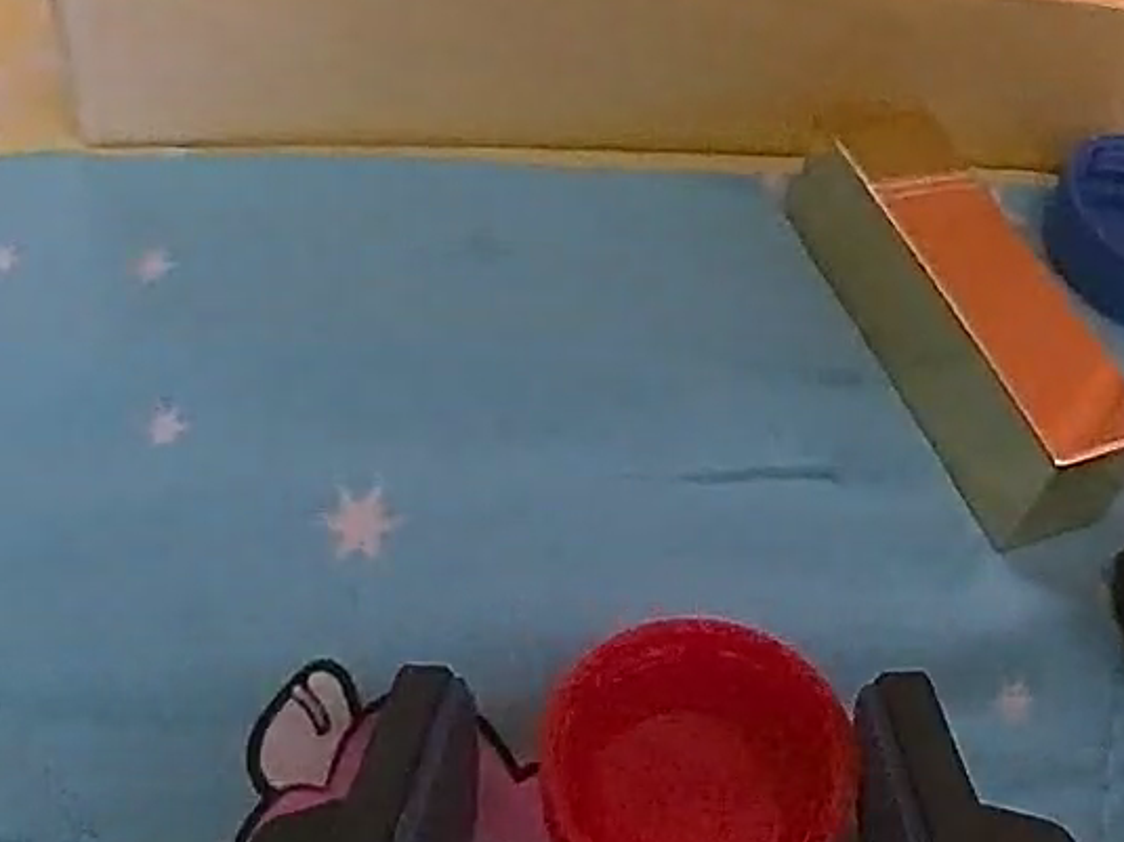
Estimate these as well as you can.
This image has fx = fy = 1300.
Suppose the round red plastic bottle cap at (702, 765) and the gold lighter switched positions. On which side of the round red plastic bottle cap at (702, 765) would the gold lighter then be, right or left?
Left.
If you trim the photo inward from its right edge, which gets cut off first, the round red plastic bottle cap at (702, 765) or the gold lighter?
The gold lighter.
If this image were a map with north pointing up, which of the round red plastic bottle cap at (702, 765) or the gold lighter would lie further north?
The gold lighter.
